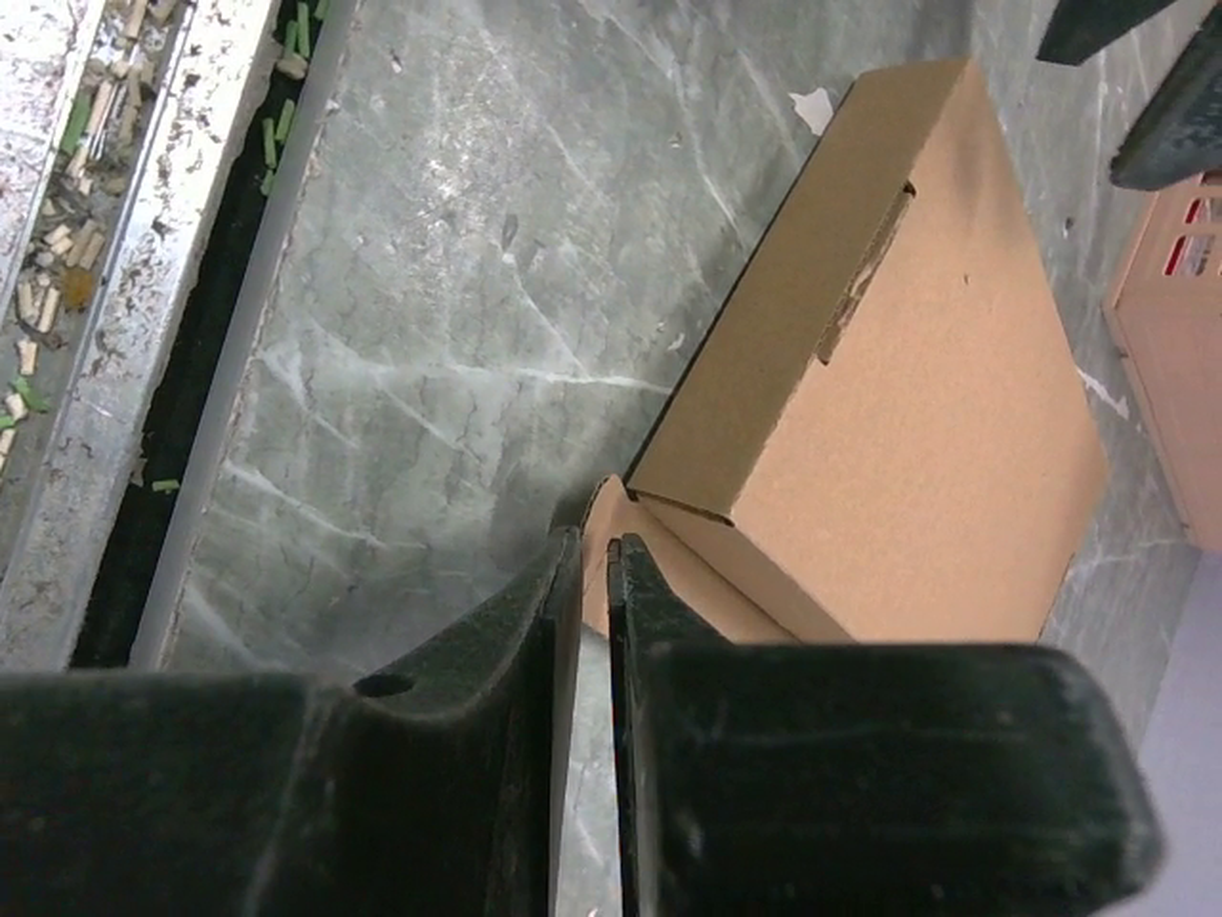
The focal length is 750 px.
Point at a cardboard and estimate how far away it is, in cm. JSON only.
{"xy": [875, 453], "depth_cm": 18.0}
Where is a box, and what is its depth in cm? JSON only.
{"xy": [1159, 314], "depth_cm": 34.3}
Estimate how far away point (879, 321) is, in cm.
17.1
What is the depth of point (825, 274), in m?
0.17
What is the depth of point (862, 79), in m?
0.20
